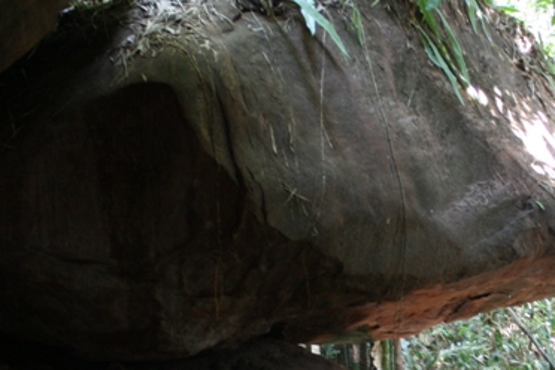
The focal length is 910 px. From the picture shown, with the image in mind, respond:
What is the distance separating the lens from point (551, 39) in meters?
11.3

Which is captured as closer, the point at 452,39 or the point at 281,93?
the point at 281,93

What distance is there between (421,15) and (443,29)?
0.14 m

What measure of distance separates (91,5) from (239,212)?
903 mm

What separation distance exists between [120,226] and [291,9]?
108 centimetres

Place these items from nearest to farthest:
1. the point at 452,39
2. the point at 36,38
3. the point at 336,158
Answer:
the point at 36,38, the point at 336,158, the point at 452,39

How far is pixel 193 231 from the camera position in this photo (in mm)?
3221

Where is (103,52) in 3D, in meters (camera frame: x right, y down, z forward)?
(-0.57, -0.43, 3.20)

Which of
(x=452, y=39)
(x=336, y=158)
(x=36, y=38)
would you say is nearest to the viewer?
(x=36, y=38)

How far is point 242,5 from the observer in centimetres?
354

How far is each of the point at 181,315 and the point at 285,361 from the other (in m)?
1.19

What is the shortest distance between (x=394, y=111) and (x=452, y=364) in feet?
17.2

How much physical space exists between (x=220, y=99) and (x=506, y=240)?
150 centimetres

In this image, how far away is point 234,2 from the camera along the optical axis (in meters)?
3.52

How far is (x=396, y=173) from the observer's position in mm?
3663

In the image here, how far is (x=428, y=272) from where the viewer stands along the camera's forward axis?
3.80 m

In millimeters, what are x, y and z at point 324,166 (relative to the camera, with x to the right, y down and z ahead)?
(176, -69, 3421)

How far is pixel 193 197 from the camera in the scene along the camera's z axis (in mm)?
3160

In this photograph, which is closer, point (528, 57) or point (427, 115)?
point (427, 115)

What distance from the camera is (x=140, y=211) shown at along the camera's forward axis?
3178 mm

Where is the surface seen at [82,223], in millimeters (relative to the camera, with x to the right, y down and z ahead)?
(-646, 132, 3177)

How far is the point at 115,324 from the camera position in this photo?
3346 mm

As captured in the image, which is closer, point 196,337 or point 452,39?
point 196,337
